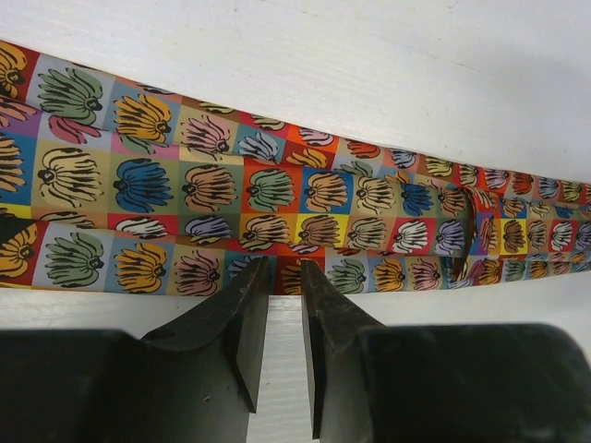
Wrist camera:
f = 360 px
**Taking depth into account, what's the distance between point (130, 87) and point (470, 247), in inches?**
7

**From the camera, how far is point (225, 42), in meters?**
0.14

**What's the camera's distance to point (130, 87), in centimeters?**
13

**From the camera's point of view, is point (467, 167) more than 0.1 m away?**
yes

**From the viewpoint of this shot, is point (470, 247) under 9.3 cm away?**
no

